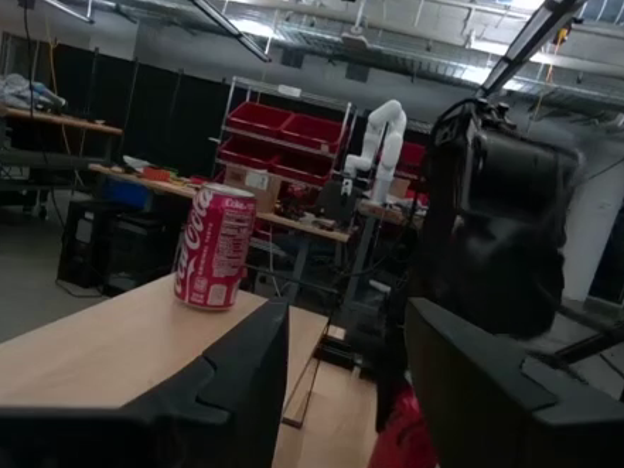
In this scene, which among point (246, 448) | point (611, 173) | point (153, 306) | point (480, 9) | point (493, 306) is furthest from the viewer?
point (611, 173)

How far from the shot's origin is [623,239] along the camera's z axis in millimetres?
4449

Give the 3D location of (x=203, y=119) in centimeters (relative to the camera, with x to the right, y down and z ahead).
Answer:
(-88.3, -92.5, 370.6)

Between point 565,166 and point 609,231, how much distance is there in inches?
193.76

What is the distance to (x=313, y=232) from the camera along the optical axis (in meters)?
2.699

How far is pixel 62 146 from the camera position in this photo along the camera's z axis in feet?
11.652

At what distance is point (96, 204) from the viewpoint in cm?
290.4

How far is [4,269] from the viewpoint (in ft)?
9.287

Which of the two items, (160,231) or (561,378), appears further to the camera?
(160,231)

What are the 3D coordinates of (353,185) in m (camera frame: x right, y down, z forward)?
(0.236, -0.279, 2.676)

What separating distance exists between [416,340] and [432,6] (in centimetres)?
403.6

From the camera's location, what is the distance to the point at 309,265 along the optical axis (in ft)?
10.250

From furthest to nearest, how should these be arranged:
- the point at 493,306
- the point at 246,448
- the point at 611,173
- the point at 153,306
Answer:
the point at 611,173, the point at 153,306, the point at 493,306, the point at 246,448

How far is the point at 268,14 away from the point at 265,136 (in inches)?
59.96

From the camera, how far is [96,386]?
0.299 m

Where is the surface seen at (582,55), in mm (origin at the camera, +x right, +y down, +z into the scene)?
(2028, -1339, 3448)

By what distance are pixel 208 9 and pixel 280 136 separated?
5.387 feet

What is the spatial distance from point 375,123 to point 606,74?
218.5 cm

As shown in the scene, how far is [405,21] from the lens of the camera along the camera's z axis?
3645 millimetres

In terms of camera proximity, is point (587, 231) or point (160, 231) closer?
point (160, 231)

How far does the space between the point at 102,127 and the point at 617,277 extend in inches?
192.81

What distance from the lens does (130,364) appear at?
13.32 inches
